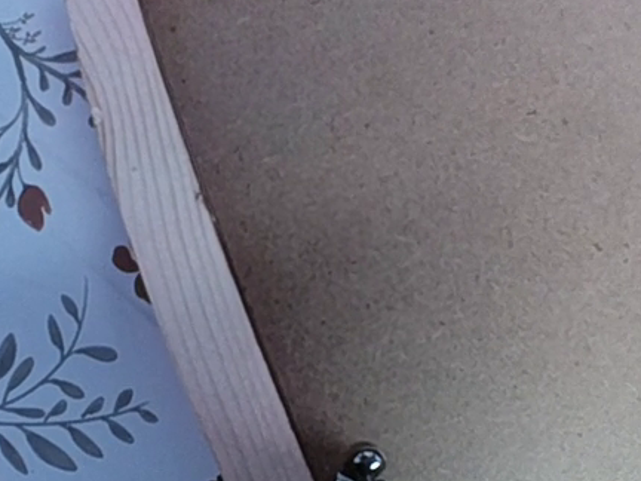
**how far away is the point at (152, 351) from the point at (620, 355)
Measure in cm.**
11.0 cm

**how far away is the point at (45, 269) from the point at (459, 365)
Measure in cm.**
9.3 cm

**how far away is the point at (9, 447) from the point at (533, 217)
Measure in cm.**
13.2 cm

**For this image, determine the depth of the point at (533, 217). Measure in cm.**
10.8 cm

**Report the depth value at the point at (257, 250). Measure in cm.**
10.2 cm

**Give me the range from the camera to the point at (9, 447). Measure in cm.**
9.5 cm

